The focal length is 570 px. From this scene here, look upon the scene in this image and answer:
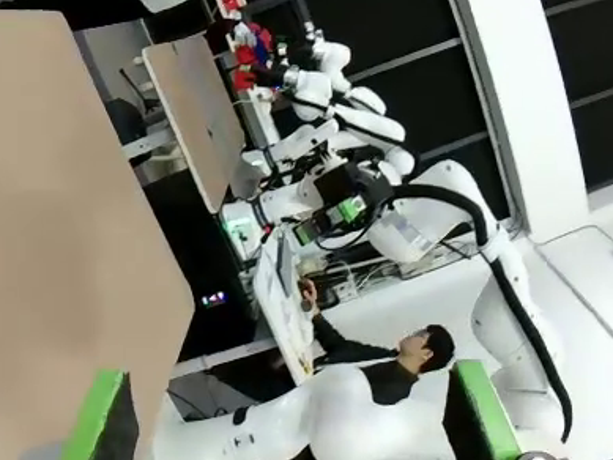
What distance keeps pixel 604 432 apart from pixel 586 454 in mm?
172

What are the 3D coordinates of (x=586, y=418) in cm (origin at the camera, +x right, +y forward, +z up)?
(163.6, 293.0, -109.7)

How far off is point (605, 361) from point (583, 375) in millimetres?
180

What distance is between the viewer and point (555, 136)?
4682mm

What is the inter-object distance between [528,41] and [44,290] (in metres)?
4.69

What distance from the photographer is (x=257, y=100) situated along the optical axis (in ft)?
12.40

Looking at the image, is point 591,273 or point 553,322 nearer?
point 553,322

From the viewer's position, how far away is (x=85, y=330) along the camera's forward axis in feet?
2.12

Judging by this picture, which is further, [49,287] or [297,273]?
[297,273]

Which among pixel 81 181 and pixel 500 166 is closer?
pixel 81 181

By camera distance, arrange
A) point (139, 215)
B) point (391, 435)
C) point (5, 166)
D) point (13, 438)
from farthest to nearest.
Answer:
point (139, 215) → point (391, 435) → point (5, 166) → point (13, 438)

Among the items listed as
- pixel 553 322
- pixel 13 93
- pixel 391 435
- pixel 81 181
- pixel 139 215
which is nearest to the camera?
pixel 13 93

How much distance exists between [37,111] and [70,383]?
14.45 inches

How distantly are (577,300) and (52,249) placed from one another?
4.07 metres

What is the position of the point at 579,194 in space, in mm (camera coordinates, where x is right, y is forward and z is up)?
(2515, 4856, 320)

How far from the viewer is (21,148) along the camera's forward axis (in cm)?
63.4

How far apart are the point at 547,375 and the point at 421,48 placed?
4.18m

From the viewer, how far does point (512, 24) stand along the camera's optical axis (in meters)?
4.35

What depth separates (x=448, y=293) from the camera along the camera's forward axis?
4.64m

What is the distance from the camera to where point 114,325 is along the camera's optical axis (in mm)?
723

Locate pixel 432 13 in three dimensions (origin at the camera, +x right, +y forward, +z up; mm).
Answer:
(1067, 4491, 1816)

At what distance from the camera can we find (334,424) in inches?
34.30

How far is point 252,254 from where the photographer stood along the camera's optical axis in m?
2.06
